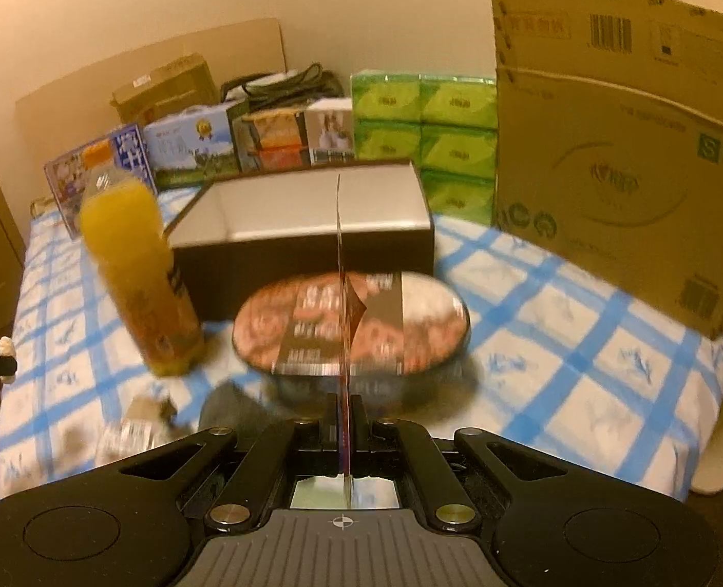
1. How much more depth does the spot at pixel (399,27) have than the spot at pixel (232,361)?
About 0.717 m
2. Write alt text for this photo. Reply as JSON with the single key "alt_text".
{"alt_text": "A black gripper in front of a table with a blue and white cloth, holding a yellow bottle, an oval pack, an open box and various other boxes."}
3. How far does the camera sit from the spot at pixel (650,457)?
About 0.263 m
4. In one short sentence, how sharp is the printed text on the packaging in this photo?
Most of the printed text is too blurry to read.
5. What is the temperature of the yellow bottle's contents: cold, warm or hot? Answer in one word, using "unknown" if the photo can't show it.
unknown
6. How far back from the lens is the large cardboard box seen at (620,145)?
About 0.371 m
